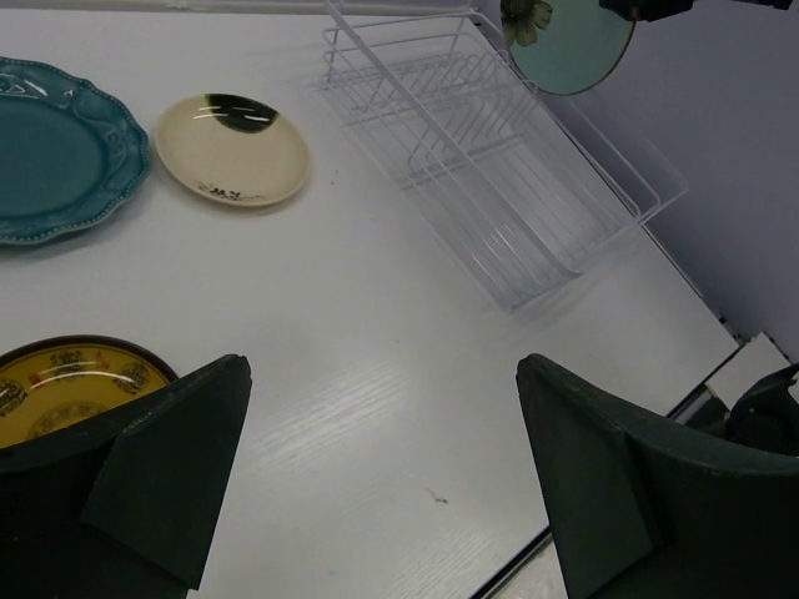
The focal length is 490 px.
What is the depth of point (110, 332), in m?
0.371
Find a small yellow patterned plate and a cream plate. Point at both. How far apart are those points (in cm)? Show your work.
Small yellow patterned plate: pixel (59, 381), depth: about 33.6 cm
Cream plate: pixel (231, 149), depth: about 50.6 cm
Gap in the image plane: about 22.4 cm
Depth gap = 50.6 - 33.6 = 17.0 cm
Distance = sqrt(gap in the image plane^2 + depth gap^2) = sqrt(22.4^2 + 17.0^2) = 28.1 cm
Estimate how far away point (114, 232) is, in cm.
41.1
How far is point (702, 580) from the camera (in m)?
0.064
